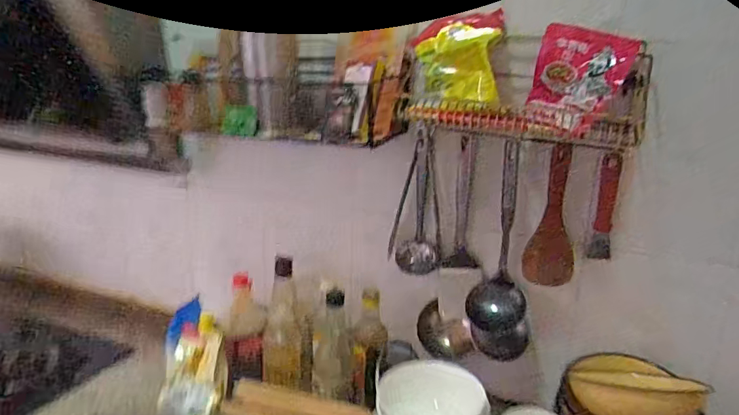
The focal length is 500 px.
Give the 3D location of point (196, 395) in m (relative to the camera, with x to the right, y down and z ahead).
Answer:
(-0.323, 0.351, 0.938)

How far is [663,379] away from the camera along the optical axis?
0.705 meters

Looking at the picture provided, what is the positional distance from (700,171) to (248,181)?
2.868ft

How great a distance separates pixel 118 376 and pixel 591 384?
3.046ft

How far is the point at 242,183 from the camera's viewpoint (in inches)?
46.04

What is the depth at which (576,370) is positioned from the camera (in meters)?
0.814

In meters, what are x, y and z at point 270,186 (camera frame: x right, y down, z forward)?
(-0.223, -0.048, 1.135)

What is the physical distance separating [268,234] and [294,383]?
1.221 feet

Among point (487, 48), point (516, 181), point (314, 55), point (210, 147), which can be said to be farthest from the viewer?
point (210, 147)

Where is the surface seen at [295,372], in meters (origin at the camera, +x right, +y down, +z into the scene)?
(-0.138, 0.310, 0.940)

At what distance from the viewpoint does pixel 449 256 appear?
35.72 inches

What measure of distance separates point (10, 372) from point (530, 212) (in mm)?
1078

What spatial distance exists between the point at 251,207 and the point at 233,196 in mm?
54

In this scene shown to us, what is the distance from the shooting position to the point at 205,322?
38.50 inches

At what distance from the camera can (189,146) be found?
3.866 ft

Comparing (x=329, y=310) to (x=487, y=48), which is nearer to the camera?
(x=487, y=48)

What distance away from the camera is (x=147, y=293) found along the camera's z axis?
1.310 m

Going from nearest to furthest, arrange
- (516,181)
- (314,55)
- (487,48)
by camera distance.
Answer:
(487,48) → (516,181) → (314,55)

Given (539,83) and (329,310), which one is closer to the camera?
(539,83)

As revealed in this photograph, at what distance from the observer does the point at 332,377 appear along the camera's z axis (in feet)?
3.020

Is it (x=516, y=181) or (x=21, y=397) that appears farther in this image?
(x=21, y=397)

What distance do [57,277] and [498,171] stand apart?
1.146 m

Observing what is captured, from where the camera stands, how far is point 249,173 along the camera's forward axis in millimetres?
1150
